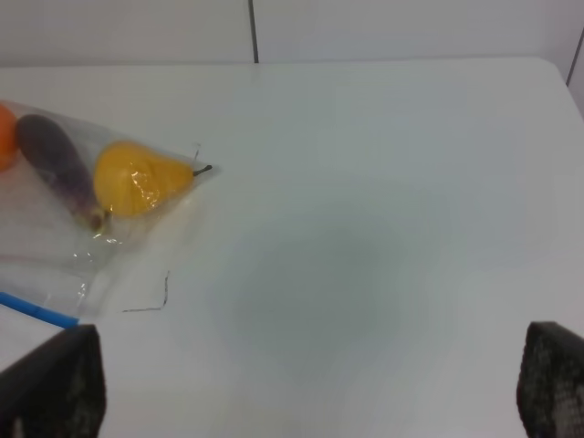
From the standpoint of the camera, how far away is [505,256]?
467mm

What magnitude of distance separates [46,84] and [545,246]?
0.608m

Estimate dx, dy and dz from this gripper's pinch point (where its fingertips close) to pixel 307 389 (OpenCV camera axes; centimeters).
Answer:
(0.8, 9.0, 27.9)

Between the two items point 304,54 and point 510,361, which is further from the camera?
point 304,54

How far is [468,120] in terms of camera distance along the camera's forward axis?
1.947 ft

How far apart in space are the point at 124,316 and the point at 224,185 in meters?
0.166

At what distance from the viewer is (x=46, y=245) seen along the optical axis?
515mm

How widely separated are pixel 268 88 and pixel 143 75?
0.549 feet

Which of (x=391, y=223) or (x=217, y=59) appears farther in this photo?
(x=217, y=59)

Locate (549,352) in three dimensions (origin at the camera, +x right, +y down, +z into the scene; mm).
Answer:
(50, 25, 106)

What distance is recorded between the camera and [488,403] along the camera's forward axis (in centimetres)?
38.2

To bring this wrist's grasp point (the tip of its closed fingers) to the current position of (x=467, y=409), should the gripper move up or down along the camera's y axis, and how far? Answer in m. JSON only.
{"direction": "down", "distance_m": 0.097}

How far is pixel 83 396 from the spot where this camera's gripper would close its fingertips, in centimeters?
4.7

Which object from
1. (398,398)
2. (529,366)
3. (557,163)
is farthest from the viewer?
(557,163)

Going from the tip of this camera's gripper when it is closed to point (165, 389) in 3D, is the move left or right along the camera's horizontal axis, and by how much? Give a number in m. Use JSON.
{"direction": "left", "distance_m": 0.096}

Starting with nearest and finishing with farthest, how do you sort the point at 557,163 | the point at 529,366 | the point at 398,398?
the point at 529,366 < the point at 398,398 < the point at 557,163

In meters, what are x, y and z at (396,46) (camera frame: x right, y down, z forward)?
(0.130, -0.215, 0.679)

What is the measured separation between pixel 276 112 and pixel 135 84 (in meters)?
0.194

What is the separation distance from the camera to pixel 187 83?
68.3 cm

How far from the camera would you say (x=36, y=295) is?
0.478 m

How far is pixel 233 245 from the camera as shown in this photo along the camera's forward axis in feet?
1.635

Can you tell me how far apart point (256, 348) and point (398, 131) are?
0.291 meters

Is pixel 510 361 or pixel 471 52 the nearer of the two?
pixel 510 361

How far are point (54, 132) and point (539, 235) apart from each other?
481 mm

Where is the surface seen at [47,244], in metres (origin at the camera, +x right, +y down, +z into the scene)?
(-0.226, 0.020, 0.517)

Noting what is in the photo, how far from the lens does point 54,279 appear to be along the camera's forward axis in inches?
19.21

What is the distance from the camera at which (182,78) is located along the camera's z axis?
0.691m
